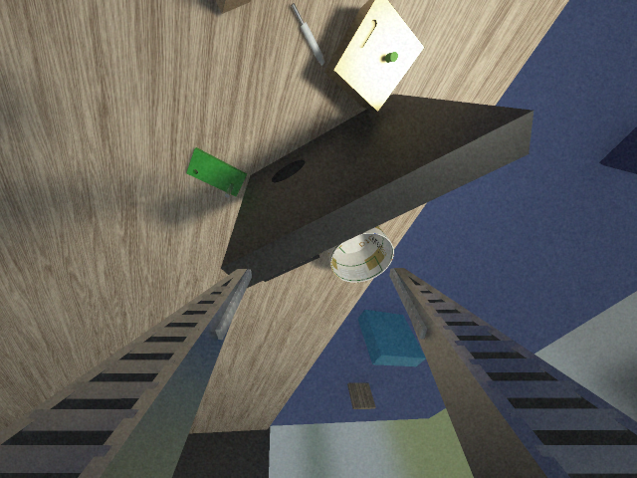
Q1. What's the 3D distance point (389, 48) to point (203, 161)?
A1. 24.8 centimetres

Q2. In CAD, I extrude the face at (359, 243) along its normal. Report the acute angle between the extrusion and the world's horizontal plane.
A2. 88°

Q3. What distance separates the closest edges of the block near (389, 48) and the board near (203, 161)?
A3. 16.1 centimetres

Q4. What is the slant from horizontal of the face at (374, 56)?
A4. 0°

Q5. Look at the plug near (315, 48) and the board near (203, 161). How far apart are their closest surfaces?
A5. 16.2 centimetres

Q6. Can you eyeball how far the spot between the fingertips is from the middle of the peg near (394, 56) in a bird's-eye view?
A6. 12.9 centimetres

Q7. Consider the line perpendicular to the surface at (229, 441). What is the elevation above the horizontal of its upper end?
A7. 0°

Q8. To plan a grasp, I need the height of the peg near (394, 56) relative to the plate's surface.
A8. 1.3 centimetres

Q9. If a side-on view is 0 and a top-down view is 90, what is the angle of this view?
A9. 54°

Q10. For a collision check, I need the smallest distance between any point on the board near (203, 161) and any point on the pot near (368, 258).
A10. 15.7 centimetres

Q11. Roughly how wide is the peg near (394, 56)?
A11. 0.7 centimetres

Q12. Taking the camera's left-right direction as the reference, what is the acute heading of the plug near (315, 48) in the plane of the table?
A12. 55°

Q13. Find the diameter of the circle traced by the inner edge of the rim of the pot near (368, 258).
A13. 10.0 centimetres

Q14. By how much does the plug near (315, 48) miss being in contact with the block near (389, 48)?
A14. 0.4 centimetres

